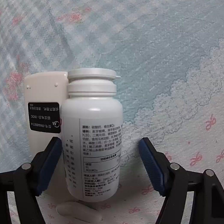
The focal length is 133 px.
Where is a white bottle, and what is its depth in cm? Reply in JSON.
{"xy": [92, 131], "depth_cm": 9.5}
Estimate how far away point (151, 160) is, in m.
0.087
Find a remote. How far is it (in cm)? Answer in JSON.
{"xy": [44, 107], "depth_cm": 11.9}
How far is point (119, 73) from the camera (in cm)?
12.9
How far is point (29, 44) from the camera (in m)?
0.145
